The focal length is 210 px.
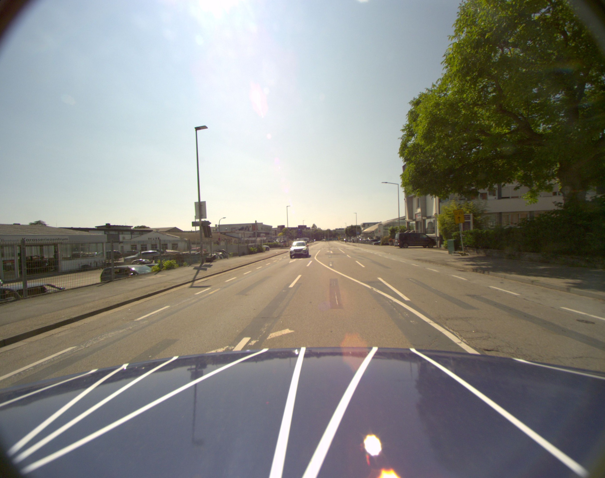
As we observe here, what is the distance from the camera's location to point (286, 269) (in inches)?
469

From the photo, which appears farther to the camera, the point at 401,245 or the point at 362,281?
the point at 401,245

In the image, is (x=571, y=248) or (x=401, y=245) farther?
(x=401, y=245)

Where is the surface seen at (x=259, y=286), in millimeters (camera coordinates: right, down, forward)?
(-1660, 1689, 7946)

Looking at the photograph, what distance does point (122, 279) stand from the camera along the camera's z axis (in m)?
8.99

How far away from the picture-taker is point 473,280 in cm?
802

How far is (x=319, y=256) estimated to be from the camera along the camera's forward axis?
19854 mm

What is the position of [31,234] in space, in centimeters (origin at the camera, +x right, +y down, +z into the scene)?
(-3054, -79, 2381)

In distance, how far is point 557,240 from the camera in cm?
850

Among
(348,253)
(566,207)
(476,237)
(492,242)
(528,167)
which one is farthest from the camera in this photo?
(348,253)

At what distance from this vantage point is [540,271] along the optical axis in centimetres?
828

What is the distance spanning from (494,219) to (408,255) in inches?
517

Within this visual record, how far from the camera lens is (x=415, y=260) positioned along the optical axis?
15.6 meters

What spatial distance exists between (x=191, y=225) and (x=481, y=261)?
58.4 ft

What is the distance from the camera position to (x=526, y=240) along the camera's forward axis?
9.89 m

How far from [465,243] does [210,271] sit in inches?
637

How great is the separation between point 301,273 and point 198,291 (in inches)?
182

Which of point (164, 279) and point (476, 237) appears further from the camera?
point (476, 237)

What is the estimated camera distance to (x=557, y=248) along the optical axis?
340 inches

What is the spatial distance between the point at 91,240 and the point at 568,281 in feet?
143

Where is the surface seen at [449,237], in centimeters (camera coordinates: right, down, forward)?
(1718, -40, 2497)

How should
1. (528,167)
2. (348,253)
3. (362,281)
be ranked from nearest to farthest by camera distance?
(362,281) → (528,167) → (348,253)

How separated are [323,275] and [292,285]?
2.17 metres
